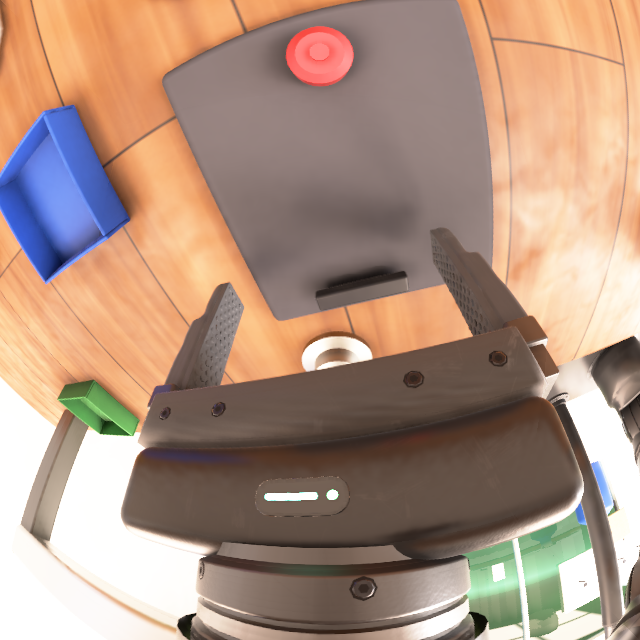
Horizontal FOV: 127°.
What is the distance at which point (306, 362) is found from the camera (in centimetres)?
24.5

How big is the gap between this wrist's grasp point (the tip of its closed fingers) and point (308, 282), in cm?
3.2

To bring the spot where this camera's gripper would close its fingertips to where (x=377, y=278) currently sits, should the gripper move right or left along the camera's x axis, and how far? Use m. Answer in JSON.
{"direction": "right", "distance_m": 0.029}

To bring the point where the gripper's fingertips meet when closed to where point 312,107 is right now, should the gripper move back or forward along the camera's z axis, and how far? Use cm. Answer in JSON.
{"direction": "back", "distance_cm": 3.9}

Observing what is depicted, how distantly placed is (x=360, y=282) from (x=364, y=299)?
0.42 inches

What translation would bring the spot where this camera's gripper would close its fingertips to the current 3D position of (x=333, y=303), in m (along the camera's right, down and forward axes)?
(0.003, 0.017, 0.022)

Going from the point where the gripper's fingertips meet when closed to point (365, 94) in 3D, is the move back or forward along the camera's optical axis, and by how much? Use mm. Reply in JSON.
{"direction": "back", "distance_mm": 45}

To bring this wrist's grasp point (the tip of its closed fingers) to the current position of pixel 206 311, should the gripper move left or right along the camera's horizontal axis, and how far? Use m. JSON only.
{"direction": "left", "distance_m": 0.063}

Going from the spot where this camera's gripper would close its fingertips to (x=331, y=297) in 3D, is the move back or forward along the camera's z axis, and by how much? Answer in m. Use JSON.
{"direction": "forward", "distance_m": 0.019}

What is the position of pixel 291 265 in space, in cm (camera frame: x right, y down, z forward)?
(-1.7, -3.3, 17.3)

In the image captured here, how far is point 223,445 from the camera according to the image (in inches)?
2.50

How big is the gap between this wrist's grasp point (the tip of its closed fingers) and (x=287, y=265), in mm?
33

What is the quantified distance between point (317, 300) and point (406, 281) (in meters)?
0.054

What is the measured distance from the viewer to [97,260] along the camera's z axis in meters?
0.183

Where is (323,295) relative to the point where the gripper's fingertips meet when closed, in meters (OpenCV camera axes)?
(-0.003, 0.012, 0.019)

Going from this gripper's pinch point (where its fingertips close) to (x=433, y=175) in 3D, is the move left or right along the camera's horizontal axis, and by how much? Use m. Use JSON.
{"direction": "right", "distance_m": 0.056}

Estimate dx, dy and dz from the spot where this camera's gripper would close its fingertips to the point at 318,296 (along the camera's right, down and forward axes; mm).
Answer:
(-6, 13, 20)

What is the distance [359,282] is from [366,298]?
11mm

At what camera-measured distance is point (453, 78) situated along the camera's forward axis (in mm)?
96

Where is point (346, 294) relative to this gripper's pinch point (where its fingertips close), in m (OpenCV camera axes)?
(0.011, 0.012, 0.018)
